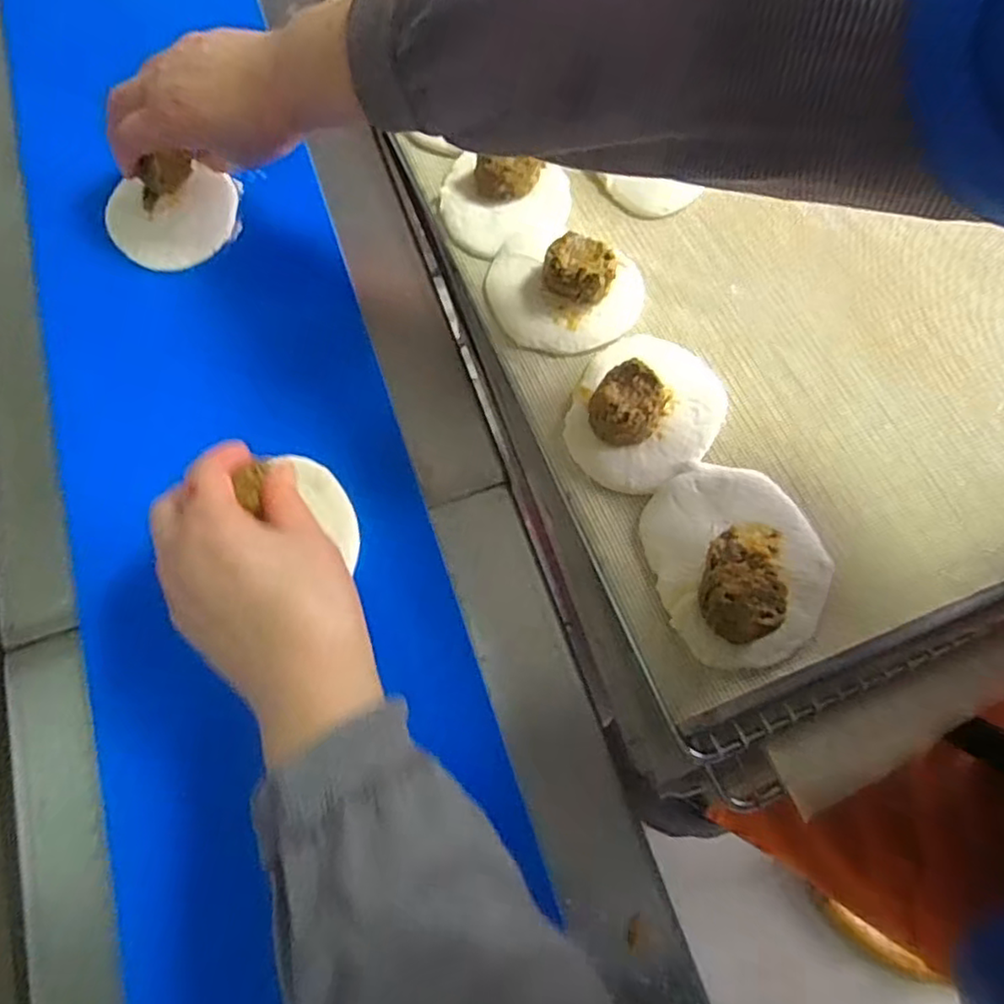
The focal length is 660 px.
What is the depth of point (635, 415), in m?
0.350
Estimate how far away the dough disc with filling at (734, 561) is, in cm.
33.2
